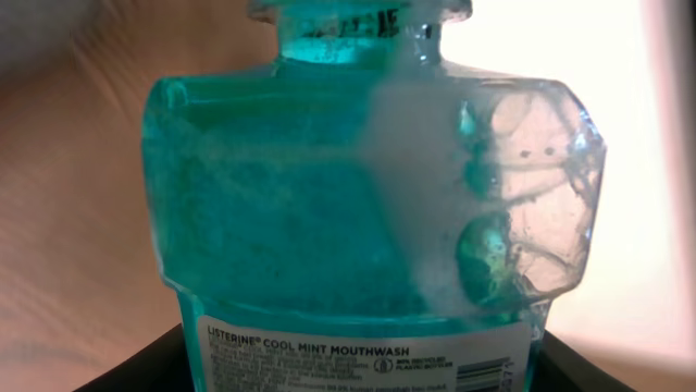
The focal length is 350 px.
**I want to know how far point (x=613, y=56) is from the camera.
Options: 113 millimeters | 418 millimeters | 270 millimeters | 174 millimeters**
418 millimeters

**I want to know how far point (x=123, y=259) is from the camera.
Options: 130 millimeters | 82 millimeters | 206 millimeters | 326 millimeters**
326 millimeters

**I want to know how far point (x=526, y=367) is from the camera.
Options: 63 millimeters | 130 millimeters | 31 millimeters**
63 millimeters

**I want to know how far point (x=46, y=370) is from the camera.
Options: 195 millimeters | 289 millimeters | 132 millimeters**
289 millimeters

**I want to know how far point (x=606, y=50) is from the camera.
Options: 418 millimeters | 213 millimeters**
418 millimeters

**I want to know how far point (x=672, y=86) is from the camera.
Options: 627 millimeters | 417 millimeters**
417 millimeters

